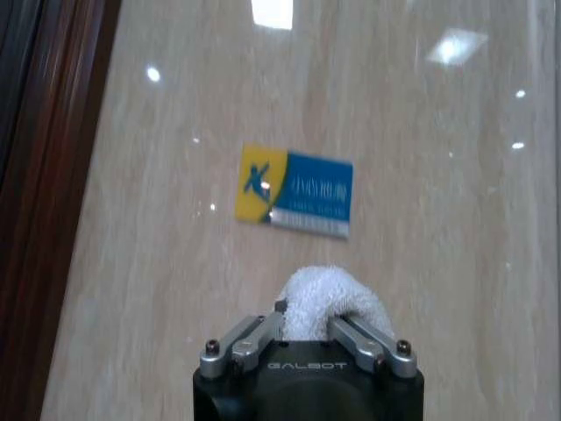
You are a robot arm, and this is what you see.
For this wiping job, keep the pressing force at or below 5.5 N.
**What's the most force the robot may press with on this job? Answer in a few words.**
5.5 N

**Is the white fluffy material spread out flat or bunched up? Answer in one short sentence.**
It is bunched up.

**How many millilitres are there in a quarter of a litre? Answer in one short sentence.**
A quarter of a litre is 250 millilitres.

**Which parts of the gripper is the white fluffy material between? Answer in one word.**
Fingers

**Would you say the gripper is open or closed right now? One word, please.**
Closed

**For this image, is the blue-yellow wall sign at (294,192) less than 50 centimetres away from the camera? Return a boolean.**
true

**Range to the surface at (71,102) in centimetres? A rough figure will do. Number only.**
30

